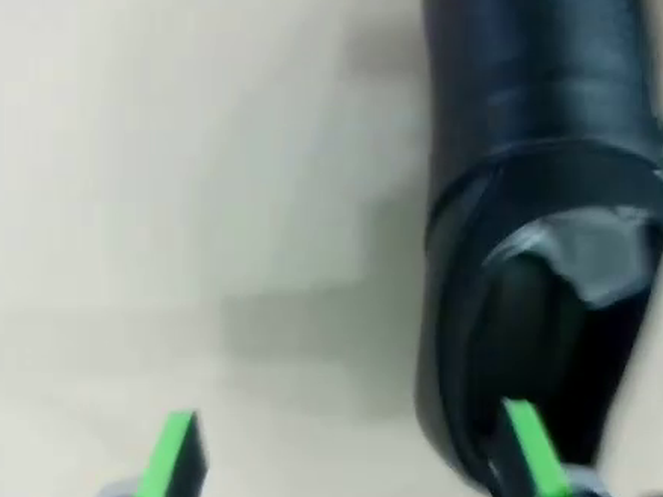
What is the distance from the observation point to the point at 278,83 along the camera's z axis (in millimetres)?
211

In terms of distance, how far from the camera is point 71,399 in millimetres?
251

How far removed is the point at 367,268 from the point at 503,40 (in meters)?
0.118

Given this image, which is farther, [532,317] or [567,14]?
[532,317]

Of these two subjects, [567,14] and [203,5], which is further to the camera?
[203,5]

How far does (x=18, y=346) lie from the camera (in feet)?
0.803

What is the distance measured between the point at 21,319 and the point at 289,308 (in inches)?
5.34

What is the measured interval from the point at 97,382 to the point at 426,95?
0.664 feet

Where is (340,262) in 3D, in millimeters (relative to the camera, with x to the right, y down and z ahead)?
(4, 6, 230)

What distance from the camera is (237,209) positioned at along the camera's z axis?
0.739 ft

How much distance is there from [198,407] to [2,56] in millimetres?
189

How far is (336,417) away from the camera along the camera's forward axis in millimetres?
249

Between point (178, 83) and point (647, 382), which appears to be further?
point (647, 382)

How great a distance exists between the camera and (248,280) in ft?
0.765

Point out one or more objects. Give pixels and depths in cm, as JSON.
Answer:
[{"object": "black glossy shoe", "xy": [539, 145], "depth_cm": 12.7}]

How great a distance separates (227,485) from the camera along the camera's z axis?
0.261 meters

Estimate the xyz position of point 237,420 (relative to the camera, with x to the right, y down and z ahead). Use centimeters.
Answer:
(-4.5, 8.2, 25.1)

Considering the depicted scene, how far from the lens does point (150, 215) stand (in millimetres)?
227
